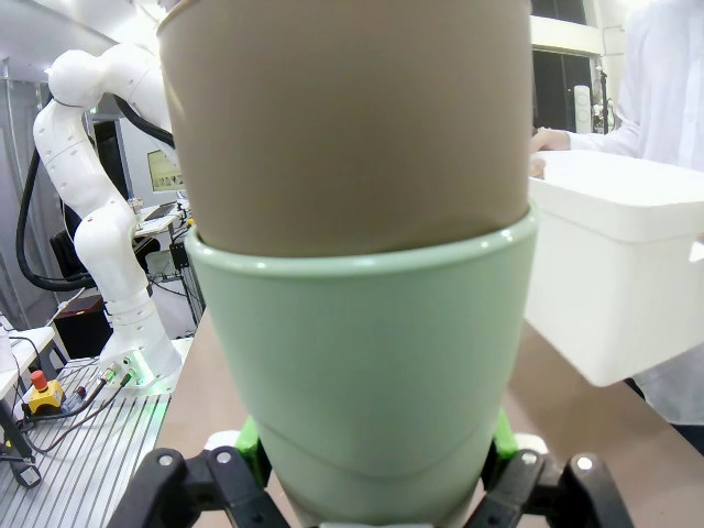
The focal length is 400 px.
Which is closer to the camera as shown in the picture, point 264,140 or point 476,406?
point 264,140

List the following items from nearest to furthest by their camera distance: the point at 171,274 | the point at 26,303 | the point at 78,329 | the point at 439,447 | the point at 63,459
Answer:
1. the point at 439,447
2. the point at 63,459
3. the point at 78,329
4. the point at 171,274
5. the point at 26,303

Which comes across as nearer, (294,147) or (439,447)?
(294,147)

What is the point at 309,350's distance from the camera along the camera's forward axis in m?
0.06

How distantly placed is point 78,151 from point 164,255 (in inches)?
76.01

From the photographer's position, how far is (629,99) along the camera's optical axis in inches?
19.26

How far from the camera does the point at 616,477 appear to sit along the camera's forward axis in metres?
0.29

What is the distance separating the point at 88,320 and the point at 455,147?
8.266 ft

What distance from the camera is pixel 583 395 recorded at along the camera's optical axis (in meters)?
0.41

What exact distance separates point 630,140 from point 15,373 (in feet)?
4.38

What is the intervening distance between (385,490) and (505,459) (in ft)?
0.13

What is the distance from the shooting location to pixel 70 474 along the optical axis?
0.53 meters

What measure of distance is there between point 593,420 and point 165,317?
2526 millimetres

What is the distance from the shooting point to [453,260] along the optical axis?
0.06 meters

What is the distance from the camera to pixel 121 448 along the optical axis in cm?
60.6

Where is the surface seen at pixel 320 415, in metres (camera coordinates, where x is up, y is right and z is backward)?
(-0.025, -0.006, -0.068)

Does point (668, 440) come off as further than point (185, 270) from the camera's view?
No

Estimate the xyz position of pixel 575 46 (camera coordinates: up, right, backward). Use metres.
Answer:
(3.469, 3.366, -4.545)

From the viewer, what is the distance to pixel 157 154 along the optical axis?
3018mm

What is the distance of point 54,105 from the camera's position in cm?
55.1

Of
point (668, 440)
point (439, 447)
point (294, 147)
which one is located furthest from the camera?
point (668, 440)

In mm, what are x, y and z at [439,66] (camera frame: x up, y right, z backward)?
(28, 11, -46)

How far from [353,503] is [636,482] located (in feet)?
1.23
